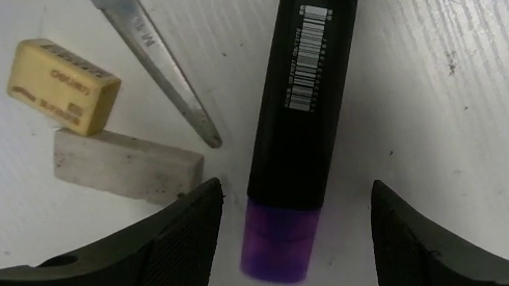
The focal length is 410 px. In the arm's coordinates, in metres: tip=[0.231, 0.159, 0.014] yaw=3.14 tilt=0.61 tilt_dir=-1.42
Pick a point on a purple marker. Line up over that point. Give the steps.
Purple marker: at (296, 123)
Spot straight below the gripper: (294, 189)
Offset right in the image ≈ 0.002 m
Offset up in the image ≈ 0.028 m
Image right, in the arm's axes = (cos(yaw), sin(yaw)) = (cos(3.14), sin(3.14)) = (-1.000, 0.002)
Image up, in the arm's axes = (-sin(yaw), cos(yaw)) = (-0.002, -1.000)
Move = offset right × image right + offset up × image up = 0.002 × (-1.000, 0.002) + 0.028 × (-0.002, -1.000) = (-0.002, -0.028) m
New position = tip + move = (0.231, 0.159) + (-0.002, -0.028) = (0.229, 0.131) m
Length of the move = √((-0.002)² + (-0.028)²) = 0.028 m
Lined up before moving (within 0.02 m)? 0.028 ≥ 0.02, so no
